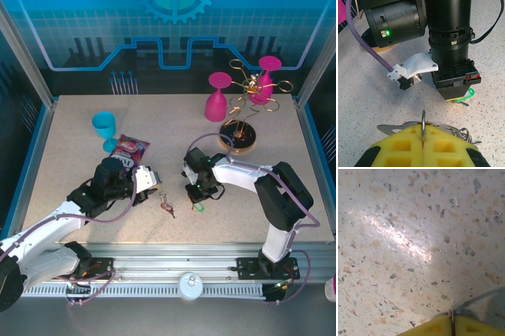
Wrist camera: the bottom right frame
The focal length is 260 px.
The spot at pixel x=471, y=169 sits 0.07 metres from the camera.
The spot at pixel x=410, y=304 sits 0.10 metres from the camera.
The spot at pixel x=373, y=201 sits 0.09 metres from the camera.
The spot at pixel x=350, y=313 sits 0.12 metres from the camera.
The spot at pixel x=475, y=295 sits 0.09 metres from the camera.
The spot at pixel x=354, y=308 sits 0.11 metres from the camera.
